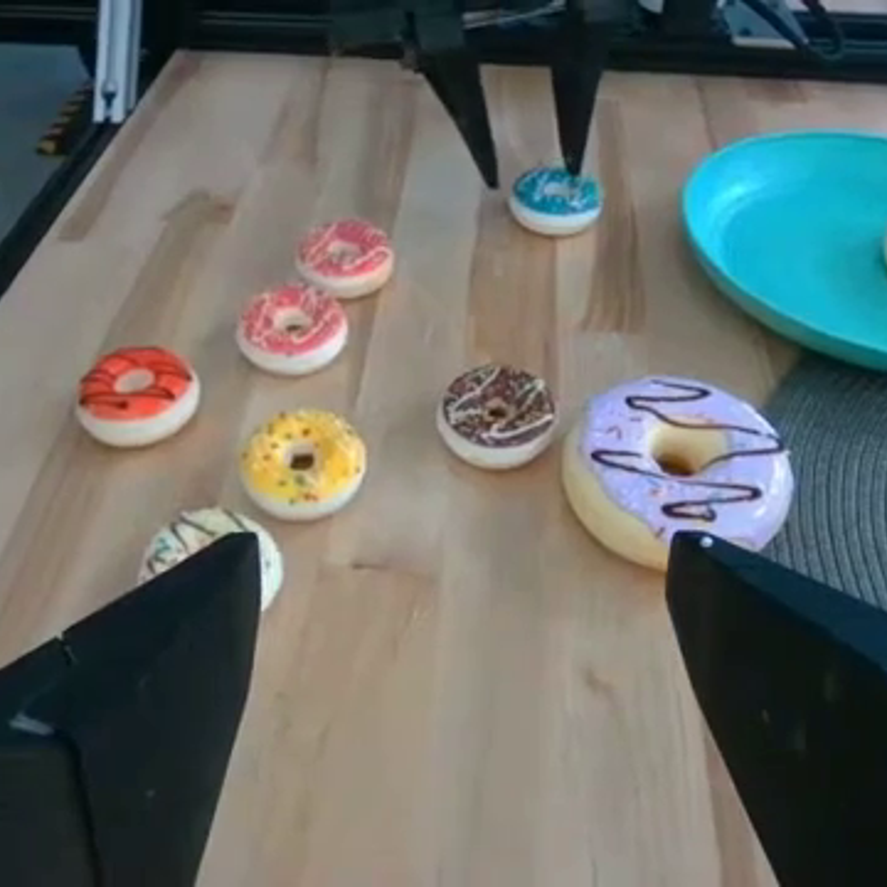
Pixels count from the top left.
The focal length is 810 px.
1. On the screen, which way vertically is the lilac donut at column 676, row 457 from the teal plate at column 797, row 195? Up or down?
down
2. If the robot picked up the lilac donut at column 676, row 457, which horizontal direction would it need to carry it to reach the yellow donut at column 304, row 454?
left
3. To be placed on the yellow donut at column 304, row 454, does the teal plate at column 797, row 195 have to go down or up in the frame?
down
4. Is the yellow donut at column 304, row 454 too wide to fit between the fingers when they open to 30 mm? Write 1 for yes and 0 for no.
1
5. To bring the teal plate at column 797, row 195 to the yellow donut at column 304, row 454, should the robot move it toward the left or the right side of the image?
left
